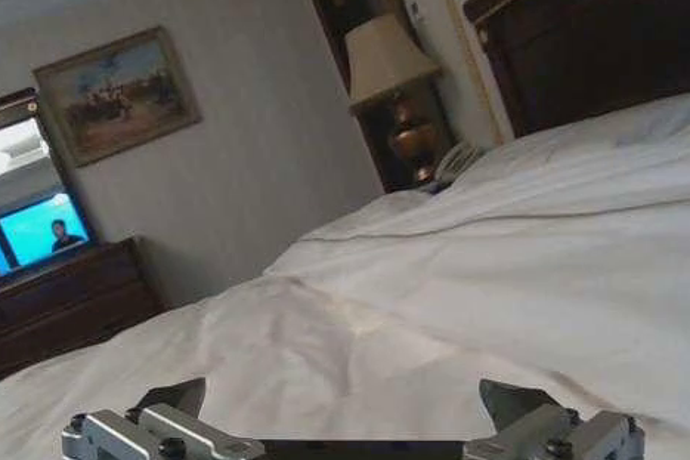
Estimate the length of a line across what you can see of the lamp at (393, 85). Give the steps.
True size ≈ 58.0 cm
Edge pixels: (347, 34), (438, 135)
Size in pixels = √((438 - 347)² + (135 - 34)²) = 136 px
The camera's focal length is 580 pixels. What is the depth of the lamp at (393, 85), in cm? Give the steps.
Distance from the camera = focal length · true size / size in pixels = 580 · 58.0 / 136 = 247.4 cm
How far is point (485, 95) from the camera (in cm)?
225.9
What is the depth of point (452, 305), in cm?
56.1
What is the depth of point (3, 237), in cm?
335.4
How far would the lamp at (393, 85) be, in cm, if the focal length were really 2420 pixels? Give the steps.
Distance from the camera = focal length · true size / size in pixels = 2420 · 58.0 / 136 = 1032.1 cm
